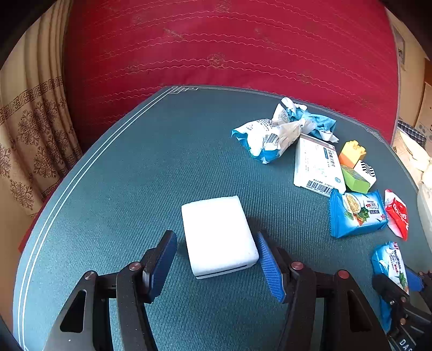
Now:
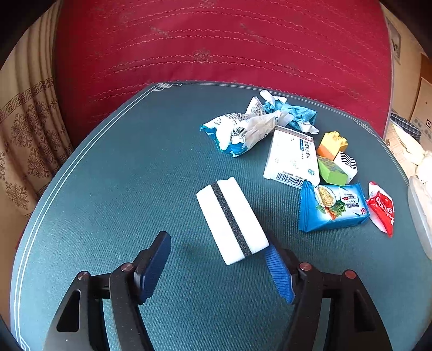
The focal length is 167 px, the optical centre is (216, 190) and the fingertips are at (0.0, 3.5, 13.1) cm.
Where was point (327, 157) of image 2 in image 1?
[348, 165]
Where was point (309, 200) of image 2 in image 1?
[337, 207]
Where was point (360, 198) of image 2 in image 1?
[379, 205]
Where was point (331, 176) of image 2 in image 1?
[356, 184]
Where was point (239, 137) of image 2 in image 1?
[273, 143]
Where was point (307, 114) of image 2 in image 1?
[328, 122]
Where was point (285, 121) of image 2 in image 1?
[308, 129]
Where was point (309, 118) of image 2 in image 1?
[329, 127]
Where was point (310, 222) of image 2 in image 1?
[340, 228]
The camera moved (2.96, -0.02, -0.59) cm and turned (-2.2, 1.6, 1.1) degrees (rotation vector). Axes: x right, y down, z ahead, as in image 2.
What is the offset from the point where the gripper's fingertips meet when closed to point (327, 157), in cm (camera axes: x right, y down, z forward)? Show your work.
In image 1: (348, 165)
Lens distortion: too large to triangulate
Depth ≈ 20.6 cm
Right of the camera ≈ 16.6 cm
Down from the camera ≈ -4.9 cm
Offset = (right, down, depth) − fingertips = (16.6, -4.9, 20.6) − (0.0, 3.5, 13.1) = (16.6, -8.4, 7.5) cm
Is that point where the fingertips would close? no
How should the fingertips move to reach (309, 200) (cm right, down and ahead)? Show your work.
In image 1: (337, 207)
Lens distortion: too large to triangulate
Depth ≈ 14.9 cm
Right of the camera ≈ 9.2 cm
Down from the camera ≈ 1.0 cm
Offset = (right, down, depth) − fingertips = (9.2, 1.0, 14.9) − (0.0, 3.5, 13.1) = (9.2, -2.5, 1.8) cm
Is that point where the fingertips would close? no
